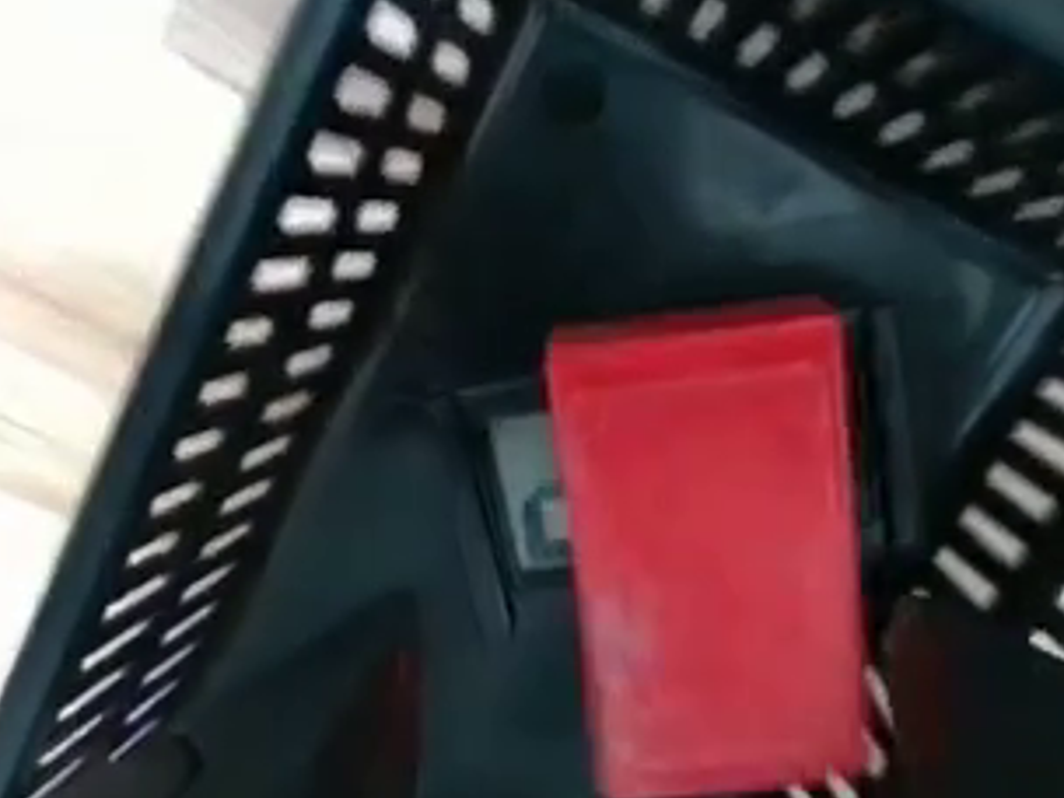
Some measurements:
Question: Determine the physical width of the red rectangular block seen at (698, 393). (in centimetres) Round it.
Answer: 3 cm, roughly.

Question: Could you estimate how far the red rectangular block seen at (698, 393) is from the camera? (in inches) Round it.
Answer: 5 in from the camera.

